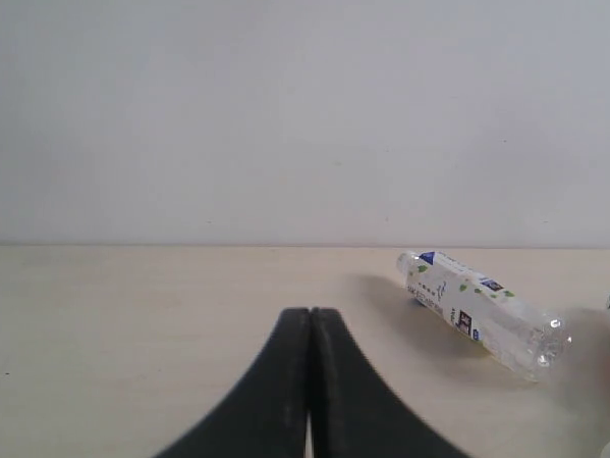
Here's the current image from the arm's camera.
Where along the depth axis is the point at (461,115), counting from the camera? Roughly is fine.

638 millimetres

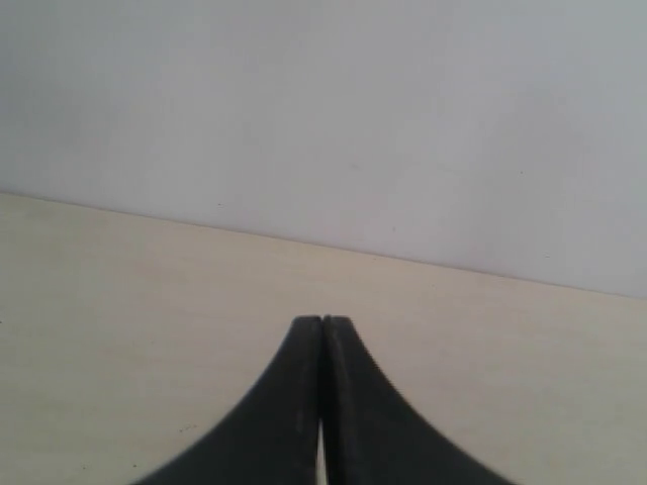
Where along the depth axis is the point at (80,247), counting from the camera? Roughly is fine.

567 millimetres

